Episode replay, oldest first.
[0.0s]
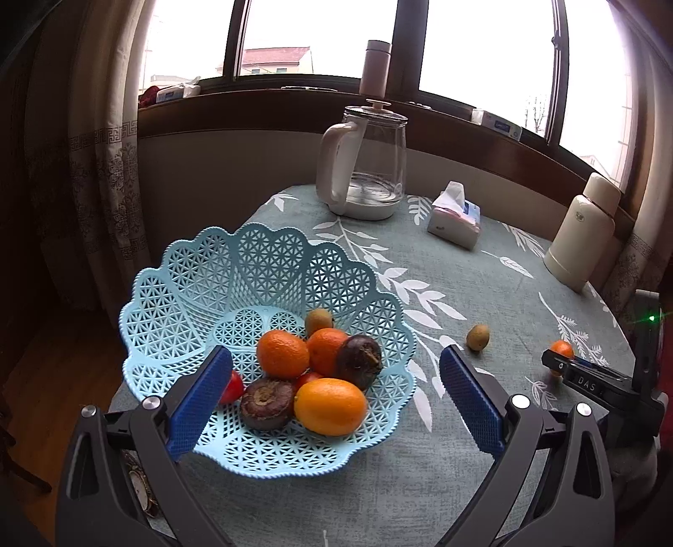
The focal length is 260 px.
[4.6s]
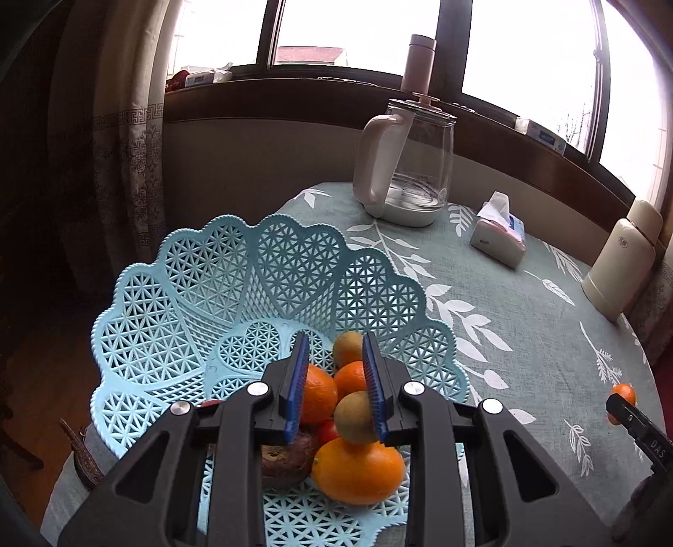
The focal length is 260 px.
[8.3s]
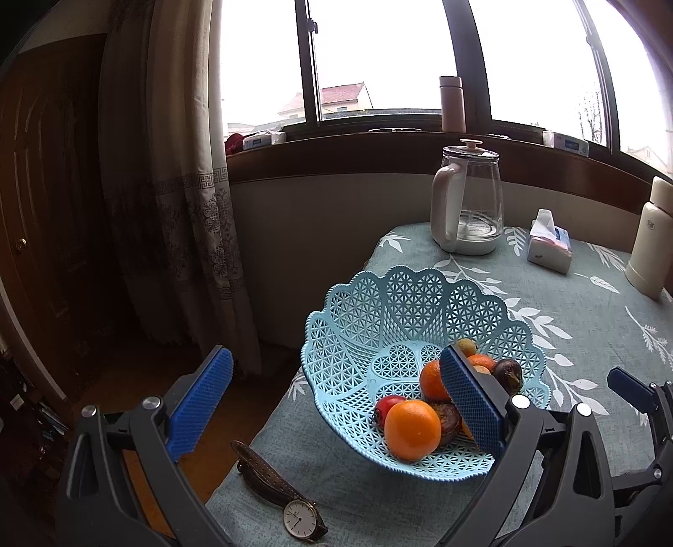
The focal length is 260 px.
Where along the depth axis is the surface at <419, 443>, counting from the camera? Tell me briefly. About 12.7 centimetres.
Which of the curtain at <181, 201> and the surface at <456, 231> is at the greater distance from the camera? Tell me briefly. The curtain at <181, 201>, by depth.
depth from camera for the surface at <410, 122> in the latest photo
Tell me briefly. Somewhere near 66.2 centimetres.
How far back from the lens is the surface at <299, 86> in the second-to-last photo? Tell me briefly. Roughly 49.8 centimetres from the viewpoint.
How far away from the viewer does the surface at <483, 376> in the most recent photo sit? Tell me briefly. Roughly 8.1 centimetres from the viewpoint.
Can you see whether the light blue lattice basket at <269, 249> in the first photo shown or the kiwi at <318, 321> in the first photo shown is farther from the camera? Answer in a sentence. I'd go with the light blue lattice basket.
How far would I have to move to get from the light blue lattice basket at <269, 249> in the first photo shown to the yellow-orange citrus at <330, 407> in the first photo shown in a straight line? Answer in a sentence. My estimate is 16.6 centimetres.
